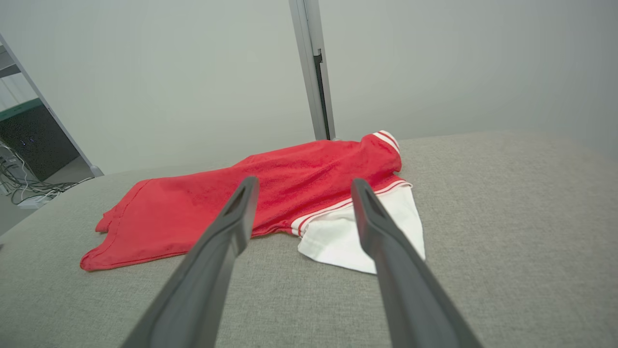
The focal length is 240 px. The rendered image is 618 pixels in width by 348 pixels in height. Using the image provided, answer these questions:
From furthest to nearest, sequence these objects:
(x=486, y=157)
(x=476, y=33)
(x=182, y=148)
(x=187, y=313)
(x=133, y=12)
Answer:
(x=182, y=148) > (x=133, y=12) > (x=476, y=33) > (x=486, y=157) > (x=187, y=313)

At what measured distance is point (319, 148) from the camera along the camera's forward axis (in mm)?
308

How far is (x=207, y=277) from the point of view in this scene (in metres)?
0.06

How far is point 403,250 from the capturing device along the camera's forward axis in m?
0.07

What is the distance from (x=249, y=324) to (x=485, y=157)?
361 millimetres

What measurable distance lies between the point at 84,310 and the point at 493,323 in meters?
0.38

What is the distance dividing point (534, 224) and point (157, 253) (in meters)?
0.41

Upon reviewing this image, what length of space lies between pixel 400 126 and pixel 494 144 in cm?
32.9

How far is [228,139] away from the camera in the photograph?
0.79m

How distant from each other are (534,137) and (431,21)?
34.2 centimetres

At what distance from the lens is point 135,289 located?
0.24 m

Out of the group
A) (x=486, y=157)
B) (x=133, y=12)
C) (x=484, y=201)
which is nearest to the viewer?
(x=484, y=201)

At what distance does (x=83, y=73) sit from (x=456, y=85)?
3.687 feet

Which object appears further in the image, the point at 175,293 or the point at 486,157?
the point at 486,157

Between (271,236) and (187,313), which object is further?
(271,236)

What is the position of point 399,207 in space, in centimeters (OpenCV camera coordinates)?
(10.0, 3.9, 25.7)

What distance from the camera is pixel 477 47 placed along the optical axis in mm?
538

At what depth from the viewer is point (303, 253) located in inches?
9.04

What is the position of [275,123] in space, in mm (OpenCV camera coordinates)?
(-99, -147, 733)

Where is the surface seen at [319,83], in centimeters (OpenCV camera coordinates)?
(3.4, -24.7, 66.4)

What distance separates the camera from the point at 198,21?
0.60 m

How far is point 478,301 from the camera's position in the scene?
0.590 feet

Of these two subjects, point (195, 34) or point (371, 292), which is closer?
point (371, 292)
